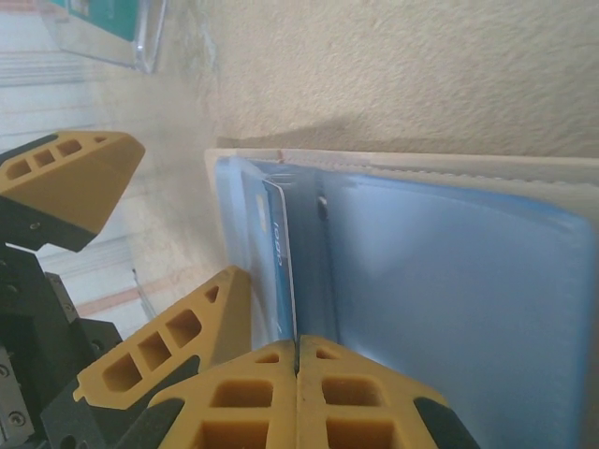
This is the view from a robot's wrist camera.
Given 0.05 meters, is pixel 329,301 nearer the camera than that?
1) No
2) Yes
1
Who's farther from the camera here, the card holder at 449,281 or the blue credit card at 281,253?
1) the card holder
2) the blue credit card
2
How much is the distance from the card holder at 449,281 to pixel 353,22?
1) 0.034 meters
2) 0.059 meters
2
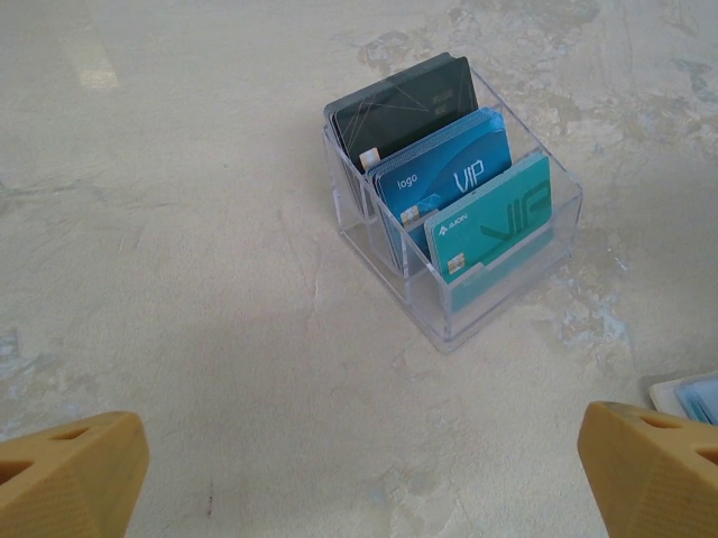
Given 0.12 meters, is the card holder at 485,294 nearer the camera than that?
1) No
2) Yes
1
Who's farther from the camera here, pixel 249,38 or pixel 323,260?
1) pixel 249,38
2) pixel 323,260
1
How much is the distance from pixel 323,260 to the card holder at 485,294?
1) 0.165 meters
2) 0.051 meters
3) 0.092 meters
4) 0.029 meters
3
